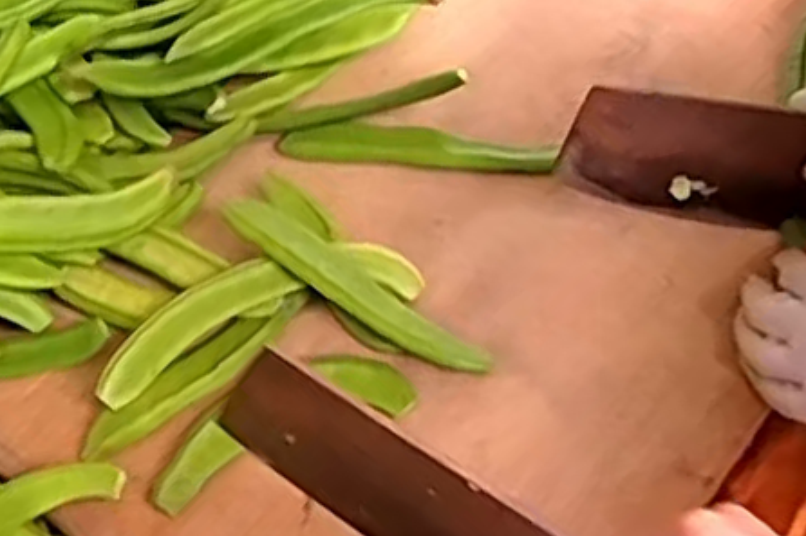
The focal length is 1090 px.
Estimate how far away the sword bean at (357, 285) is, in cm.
63.8
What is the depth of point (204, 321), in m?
0.61
